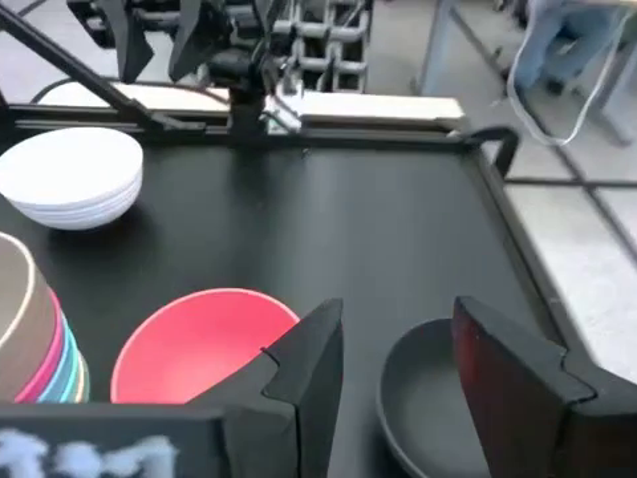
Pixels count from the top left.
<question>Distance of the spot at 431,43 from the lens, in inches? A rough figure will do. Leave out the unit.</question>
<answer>101</answer>
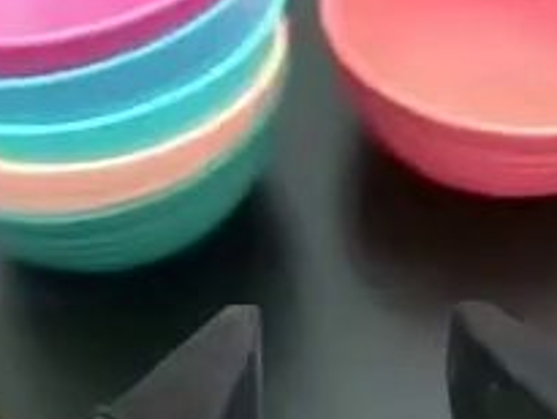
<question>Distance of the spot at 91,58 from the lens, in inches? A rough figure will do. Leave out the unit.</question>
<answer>10</answer>
